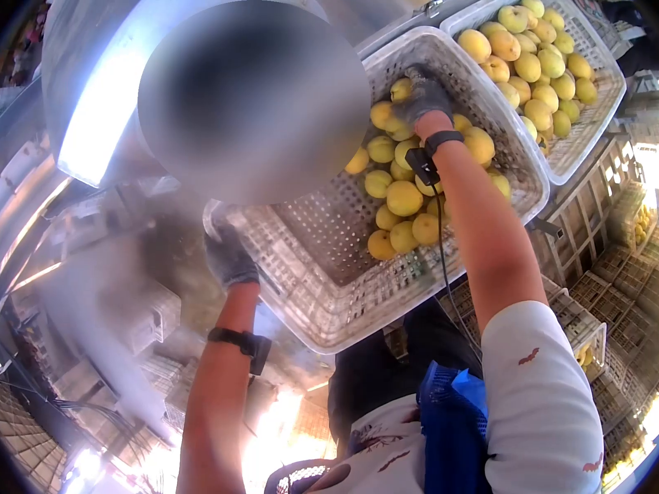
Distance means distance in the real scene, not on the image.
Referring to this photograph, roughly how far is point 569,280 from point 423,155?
6.393 ft

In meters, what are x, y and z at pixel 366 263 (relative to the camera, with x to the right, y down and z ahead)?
(0.100, 0.046, 0.683)

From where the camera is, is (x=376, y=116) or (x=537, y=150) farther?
(x=376, y=116)

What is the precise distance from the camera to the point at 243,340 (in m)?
0.337

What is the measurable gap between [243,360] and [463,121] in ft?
1.828

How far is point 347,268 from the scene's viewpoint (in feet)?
2.293

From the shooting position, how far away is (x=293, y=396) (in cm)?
177.0

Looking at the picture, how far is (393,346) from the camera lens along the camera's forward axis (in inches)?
50.44

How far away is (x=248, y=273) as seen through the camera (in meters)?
0.399

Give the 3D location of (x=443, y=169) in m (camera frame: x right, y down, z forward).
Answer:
(0.175, -0.118, 0.348)

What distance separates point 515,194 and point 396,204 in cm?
26.7

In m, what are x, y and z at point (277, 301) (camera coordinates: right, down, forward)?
(-0.095, 0.100, 0.452)

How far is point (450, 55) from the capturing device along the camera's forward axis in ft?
0.932

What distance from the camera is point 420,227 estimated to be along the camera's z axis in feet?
1.607

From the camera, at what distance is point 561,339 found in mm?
145

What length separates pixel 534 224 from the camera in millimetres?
1194

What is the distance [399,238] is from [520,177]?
298 millimetres

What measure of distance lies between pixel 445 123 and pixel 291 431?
6.693 feet

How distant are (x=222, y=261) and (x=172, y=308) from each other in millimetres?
1822
